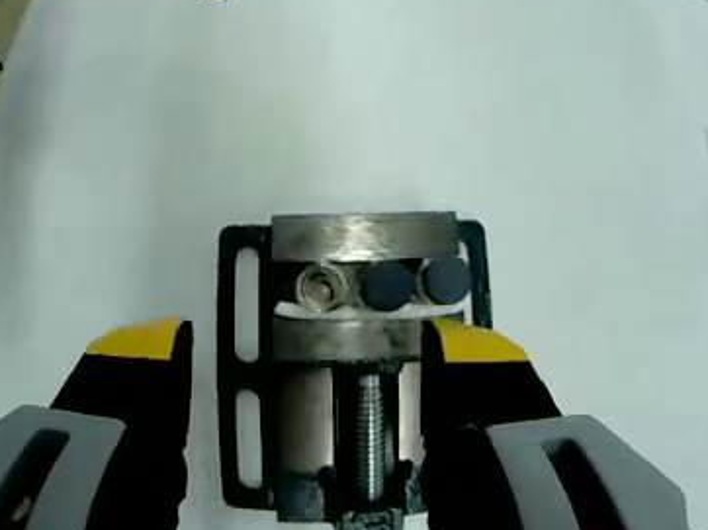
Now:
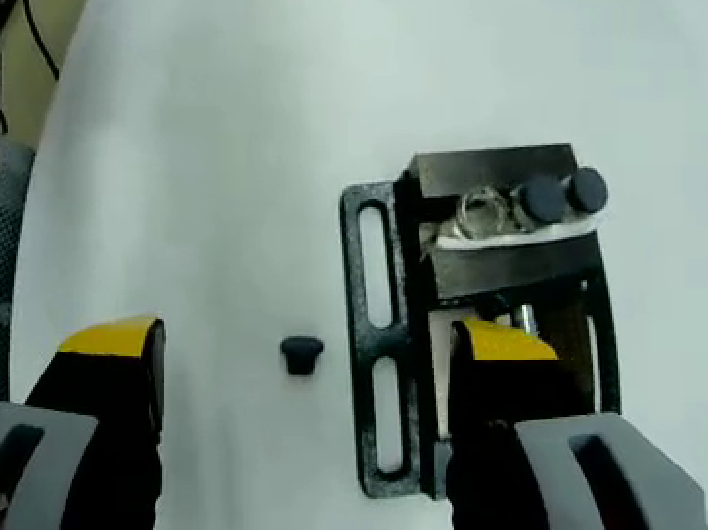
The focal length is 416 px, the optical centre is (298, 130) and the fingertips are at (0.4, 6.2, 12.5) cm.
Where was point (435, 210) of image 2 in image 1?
[286, 271]
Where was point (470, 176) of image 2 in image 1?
[320, 246]
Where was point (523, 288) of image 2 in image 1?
[365, 361]
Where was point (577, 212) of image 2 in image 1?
[430, 299]
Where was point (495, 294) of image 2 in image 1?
[332, 362]
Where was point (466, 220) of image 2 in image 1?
[305, 291]
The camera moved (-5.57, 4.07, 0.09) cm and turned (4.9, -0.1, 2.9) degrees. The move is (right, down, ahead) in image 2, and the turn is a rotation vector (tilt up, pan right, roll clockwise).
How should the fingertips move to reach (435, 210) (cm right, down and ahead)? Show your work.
Match in image 1: (286, 271)
Lens distortion: small
Corrected for the turn = (286, 271) rotated by (-4.9, 0.1, -2.9) degrees = (295, 312)
Parallax in x = 295 − 435 = -140 px
Pixels from centre = 295 − 298 = -3 px
Depth = (focal length × move right − pixels from centre × move ahead) ÷ parallax = (416 × (-5.57) − (-3) × 0.09) ÷ (-140) = (-2317.12 − (-0.27)) ÷ (-140) = -2316.85 ÷ (-140) = 16.5 cm
Right of the camera ≈ 5.7 cm
Down from the camera ≈ 3.4 cm
Offset = (right, down, depth) − fingertips = (5.7, 3.4, 16.5) − (0.4, 6.2, 12.5) = (5.3, -2.8, 4.0) cm
Between the fingers? no
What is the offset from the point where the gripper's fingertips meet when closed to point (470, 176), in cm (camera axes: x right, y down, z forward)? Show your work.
Match in image 1: (320, 246)
Lens distortion: small
Corrected for the turn = (320, 246) rotated by (-4.9, 0.1, -2.9) degrees = (328, 284)
Parallax in x = 328 − 470 = -142 px
Pixels from centre = 328 − 298 = 30 px
Depth = (focal length × move right − pixels from centre × move ahead) ÷ parallax = (416 × (-5.57) − 30 × 0.09) ÷ (-142) = (-2317.12 − 2.7) ÷ (-142) = -2319.82 ÷ (-142) = 16.3 cm
Right of the camera ≈ 7.2 cm
Down from the camera ≈ 1.9 cm
Offset = (right, down, depth) − fingertips = (7.2, 1.9, 16.3) − (0.4, 6.2, 12.5) = (6.8, -4.3, 3.8) cm
Between the fingers? no
